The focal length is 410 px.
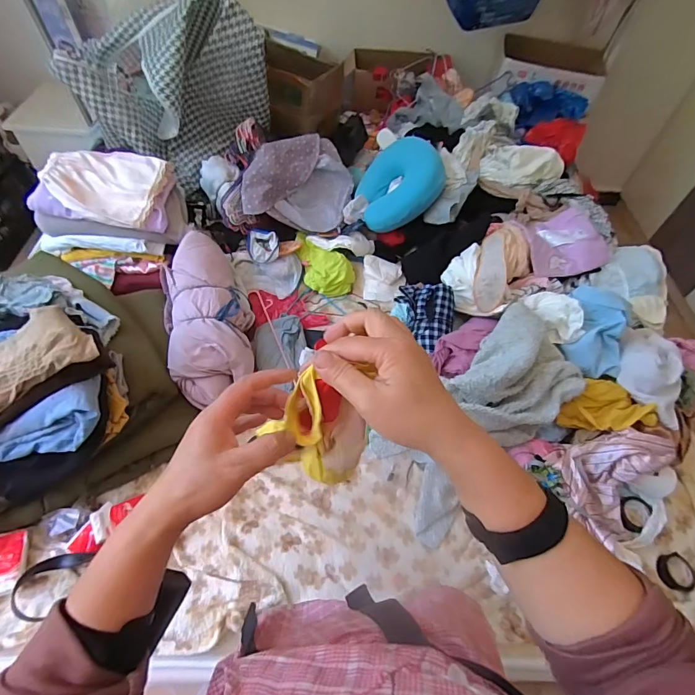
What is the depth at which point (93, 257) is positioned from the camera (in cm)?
107.1

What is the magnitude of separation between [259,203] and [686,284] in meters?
1.896

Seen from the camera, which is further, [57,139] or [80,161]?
[57,139]

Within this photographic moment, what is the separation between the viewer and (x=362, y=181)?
1259 millimetres

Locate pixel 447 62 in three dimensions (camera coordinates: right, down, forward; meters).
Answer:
(0.362, -1.031, 1.466)

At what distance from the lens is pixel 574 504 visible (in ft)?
2.591

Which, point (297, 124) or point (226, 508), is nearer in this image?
point (226, 508)

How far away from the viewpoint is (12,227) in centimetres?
169.8

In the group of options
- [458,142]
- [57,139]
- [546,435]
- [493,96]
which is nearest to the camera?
[546,435]

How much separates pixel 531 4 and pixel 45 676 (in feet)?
5.846

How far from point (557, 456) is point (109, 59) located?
1.518 m

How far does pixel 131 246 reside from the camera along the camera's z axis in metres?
1.040

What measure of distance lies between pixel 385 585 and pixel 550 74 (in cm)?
162.1

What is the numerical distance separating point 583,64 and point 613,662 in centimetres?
180.5

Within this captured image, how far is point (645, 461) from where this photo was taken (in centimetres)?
80.1

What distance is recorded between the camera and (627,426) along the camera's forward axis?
0.841 metres

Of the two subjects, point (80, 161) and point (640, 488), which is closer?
point (640, 488)

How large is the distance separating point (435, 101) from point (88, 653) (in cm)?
160.9

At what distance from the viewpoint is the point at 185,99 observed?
1.105 meters

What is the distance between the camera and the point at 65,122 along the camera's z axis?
5.191ft

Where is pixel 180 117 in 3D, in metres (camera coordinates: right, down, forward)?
(-0.470, -0.648, 1.141)

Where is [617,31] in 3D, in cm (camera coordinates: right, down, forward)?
(93.4, -109.3, 140.1)

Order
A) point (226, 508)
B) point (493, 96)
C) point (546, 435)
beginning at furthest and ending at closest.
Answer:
point (493, 96) > point (546, 435) > point (226, 508)
